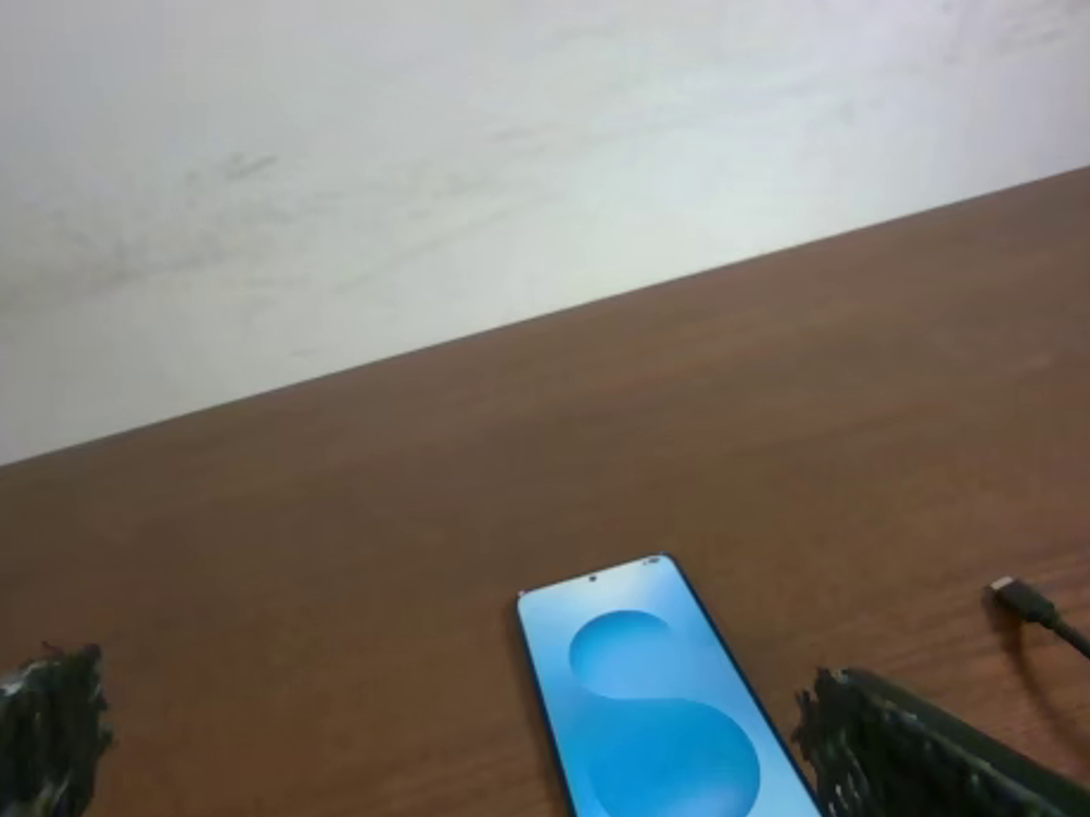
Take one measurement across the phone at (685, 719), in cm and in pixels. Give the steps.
Physical size ≈ 7.4 cm
Endpoints: (559, 756), (755, 700)
Size in pixels = sqrt((755 - 559)^2 + (756 - 700)^2) = 204 px
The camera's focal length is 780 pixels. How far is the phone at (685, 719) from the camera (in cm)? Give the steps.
Depth = focal length * physical size / size in pixels = 780 * 7.4 / 204 = 28.3 cm
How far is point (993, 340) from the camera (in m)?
0.454
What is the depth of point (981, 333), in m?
0.465
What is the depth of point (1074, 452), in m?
0.357
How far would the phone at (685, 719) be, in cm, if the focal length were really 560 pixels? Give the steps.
Depth = focal length * physical size / size in pixels = 560 * 7.4 / 204 = 20.3 cm
